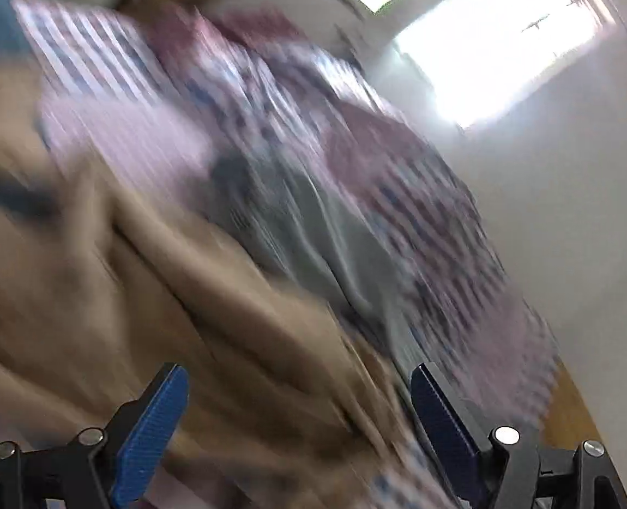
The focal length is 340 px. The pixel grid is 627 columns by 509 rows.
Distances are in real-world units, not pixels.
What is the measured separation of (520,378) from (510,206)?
74.2 cm

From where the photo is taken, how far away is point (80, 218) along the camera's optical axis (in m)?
0.149

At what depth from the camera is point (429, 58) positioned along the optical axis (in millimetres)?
1158

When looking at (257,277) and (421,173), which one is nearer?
(257,277)

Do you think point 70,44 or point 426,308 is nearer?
point 70,44

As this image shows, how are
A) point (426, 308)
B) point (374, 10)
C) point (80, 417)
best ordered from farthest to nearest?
point (374, 10) → point (426, 308) → point (80, 417)

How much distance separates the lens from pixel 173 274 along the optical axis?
0.190m

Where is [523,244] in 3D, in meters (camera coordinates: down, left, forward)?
(-0.060, -0.936, 1.285)

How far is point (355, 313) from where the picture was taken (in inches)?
20.25

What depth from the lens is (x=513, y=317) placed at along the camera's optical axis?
0.955m

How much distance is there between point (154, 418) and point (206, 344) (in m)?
0.123

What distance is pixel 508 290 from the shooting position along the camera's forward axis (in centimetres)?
102.9

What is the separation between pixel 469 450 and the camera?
64mm

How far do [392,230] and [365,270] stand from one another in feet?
0.953

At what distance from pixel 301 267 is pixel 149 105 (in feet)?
1.067

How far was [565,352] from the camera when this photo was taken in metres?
1.264

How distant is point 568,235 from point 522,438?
64.39 inches

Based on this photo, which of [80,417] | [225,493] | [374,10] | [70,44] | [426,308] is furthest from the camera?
[374,10]

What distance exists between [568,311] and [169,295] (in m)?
1.857

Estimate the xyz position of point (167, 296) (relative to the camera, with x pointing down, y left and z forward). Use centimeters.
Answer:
(2.5, 8.9, 19.0)

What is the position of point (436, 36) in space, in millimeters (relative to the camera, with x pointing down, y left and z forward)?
(-908, -517, 1109)

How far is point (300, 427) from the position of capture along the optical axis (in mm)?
204

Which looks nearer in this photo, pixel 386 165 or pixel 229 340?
pixel 229 340
